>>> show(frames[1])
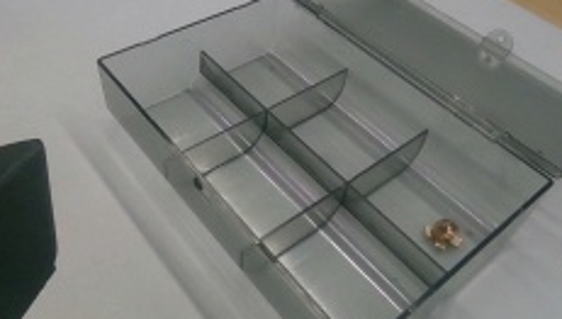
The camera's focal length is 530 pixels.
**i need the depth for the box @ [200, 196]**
0.228 m.

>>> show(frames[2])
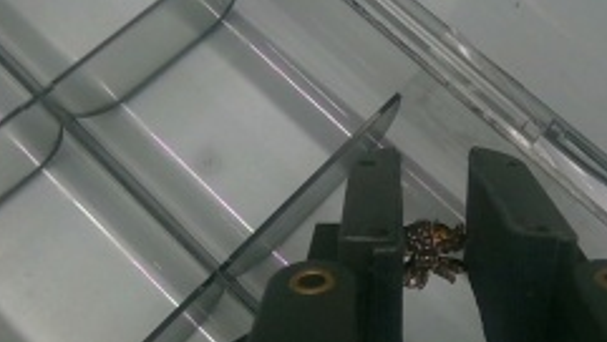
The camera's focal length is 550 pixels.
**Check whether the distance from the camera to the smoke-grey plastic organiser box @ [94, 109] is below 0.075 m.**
No.

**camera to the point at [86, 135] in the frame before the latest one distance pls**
0.282 m.

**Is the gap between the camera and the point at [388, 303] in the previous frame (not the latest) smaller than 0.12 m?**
No.

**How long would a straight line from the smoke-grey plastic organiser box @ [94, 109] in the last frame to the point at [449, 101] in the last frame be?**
0.092 m.

